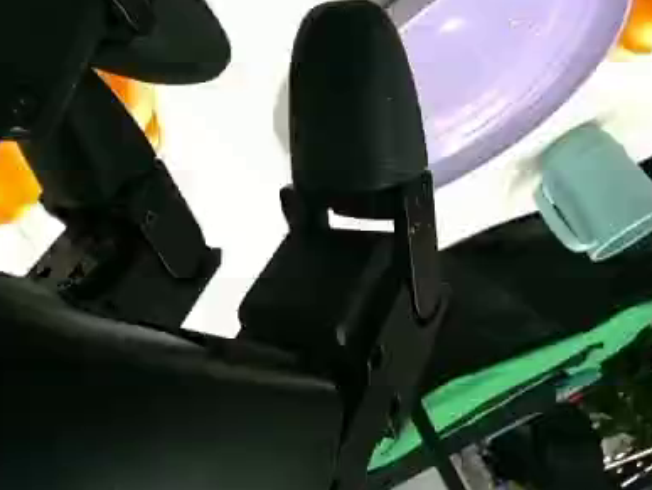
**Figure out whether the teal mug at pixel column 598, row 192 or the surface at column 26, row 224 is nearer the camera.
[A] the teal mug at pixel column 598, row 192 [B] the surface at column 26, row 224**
B

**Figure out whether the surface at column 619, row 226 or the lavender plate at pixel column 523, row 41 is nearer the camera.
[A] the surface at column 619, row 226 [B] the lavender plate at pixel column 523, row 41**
B

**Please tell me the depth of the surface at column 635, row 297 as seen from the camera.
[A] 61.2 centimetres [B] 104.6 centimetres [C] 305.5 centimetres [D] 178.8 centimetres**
B

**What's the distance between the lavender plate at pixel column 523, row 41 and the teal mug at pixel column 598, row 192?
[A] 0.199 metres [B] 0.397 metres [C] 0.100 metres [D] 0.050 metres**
A

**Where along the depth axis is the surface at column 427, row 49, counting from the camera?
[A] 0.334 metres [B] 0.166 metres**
A

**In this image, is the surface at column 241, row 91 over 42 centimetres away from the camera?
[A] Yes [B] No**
B

